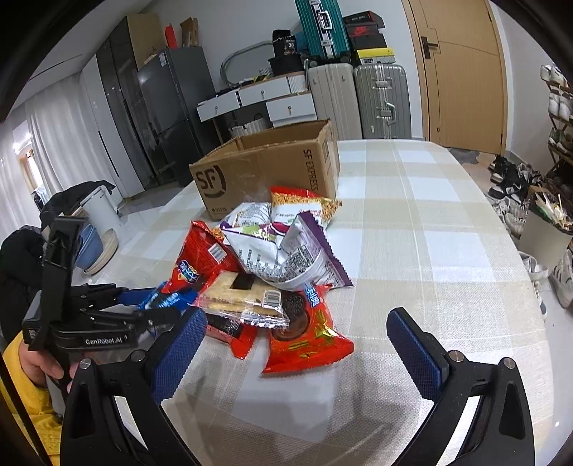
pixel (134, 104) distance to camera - 172.9 cm.
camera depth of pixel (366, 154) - 48.8 cm.
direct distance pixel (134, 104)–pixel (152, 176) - 113.8 cm.
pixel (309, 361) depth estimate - 15.1 cm.
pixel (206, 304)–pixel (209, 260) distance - 8.5 cm.
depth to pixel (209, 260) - 24.0 cm.
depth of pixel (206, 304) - 16.6 cm.
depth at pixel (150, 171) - 249.8 cm.
